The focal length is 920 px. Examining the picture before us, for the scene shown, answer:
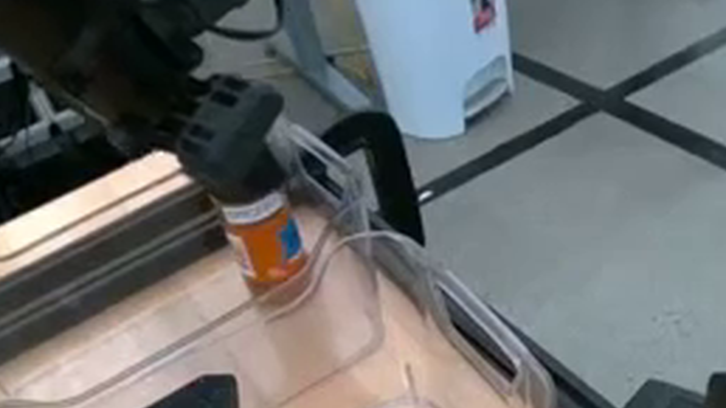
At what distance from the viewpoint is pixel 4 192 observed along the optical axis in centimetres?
226.3

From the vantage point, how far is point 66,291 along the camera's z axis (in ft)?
2.166

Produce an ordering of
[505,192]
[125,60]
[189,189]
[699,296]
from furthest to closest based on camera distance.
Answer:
1. [505,192]
2. [699,296]
3. [189,189]
4. [125,60]

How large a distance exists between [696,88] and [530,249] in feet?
2.398

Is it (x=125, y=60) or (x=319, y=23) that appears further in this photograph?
(x=319, y=23)

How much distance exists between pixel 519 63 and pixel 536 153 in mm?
500

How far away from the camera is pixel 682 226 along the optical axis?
1.897 m

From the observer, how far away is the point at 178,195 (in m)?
0.715

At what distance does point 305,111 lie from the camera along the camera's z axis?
2.707 metres

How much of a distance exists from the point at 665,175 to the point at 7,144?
1547 mm

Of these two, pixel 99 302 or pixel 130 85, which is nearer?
pixel 130 85

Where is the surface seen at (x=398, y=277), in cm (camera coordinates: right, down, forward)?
(2.3, 4.8, 59.1)

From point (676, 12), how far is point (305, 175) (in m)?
2.317

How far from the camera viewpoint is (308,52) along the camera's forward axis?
2777 mm

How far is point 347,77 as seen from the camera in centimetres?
275.6

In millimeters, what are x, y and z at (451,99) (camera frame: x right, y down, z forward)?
(229, -266, 2367)

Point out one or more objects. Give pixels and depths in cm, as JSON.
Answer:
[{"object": "orange label", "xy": [274, 240], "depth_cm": 58.6}]

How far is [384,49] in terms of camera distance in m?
2.341
